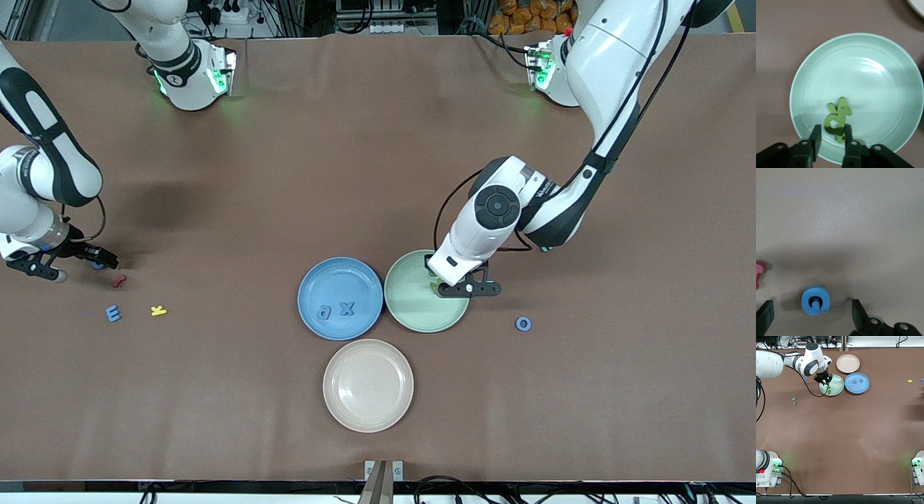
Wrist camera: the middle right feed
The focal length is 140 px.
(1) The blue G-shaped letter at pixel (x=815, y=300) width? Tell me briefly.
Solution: Roughly 1.2 inches.
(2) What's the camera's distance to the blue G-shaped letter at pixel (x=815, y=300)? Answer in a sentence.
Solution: It's roughly 5.9 inches from the lens.
